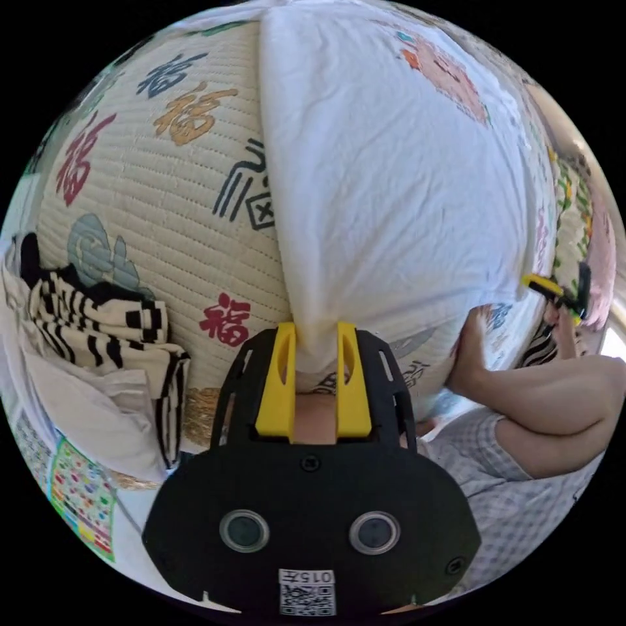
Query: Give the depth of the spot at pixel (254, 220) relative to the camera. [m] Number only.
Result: 0.12
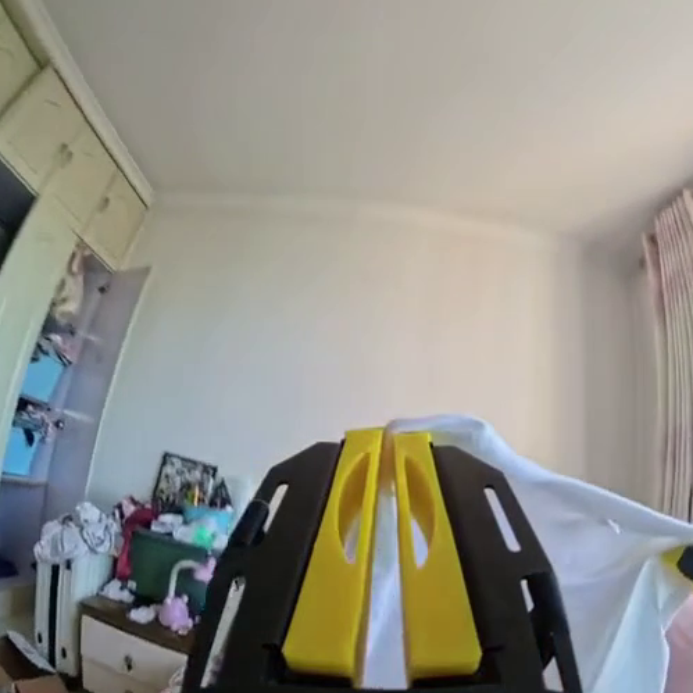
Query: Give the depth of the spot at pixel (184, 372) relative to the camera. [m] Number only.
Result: 2.01
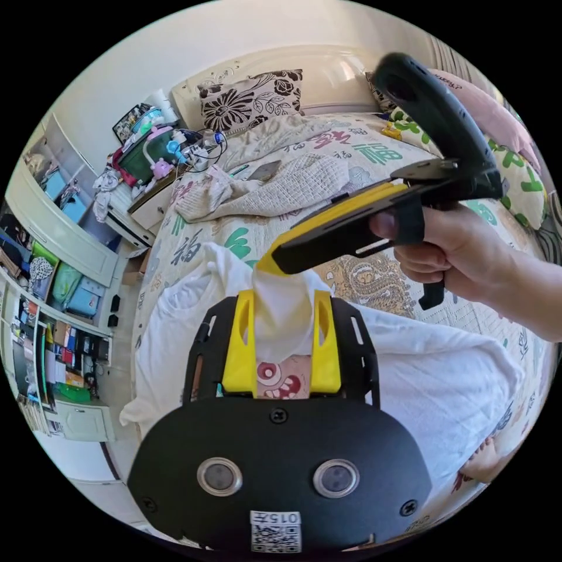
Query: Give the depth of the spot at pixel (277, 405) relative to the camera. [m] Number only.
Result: 0.05
